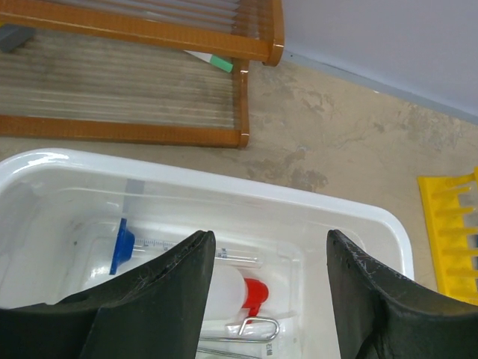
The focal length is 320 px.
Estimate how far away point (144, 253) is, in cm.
36.0
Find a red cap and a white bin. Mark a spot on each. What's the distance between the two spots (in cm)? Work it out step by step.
Red cap: pixel (256, 287), depth ≈ 38.3 cm
White bin: pixel (49, 202), depth ≈ 24.6 cm
Offset in the image plane ≈ 18.4 cm
Depth offset = 38.3 − 24.6 = 13.7 cm
Total distance = √(offset in the image plane² + depth offset²) = √(18.4² + 13.7²) = 22.9 cm
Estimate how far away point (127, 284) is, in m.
0.082
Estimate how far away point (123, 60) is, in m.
0.404
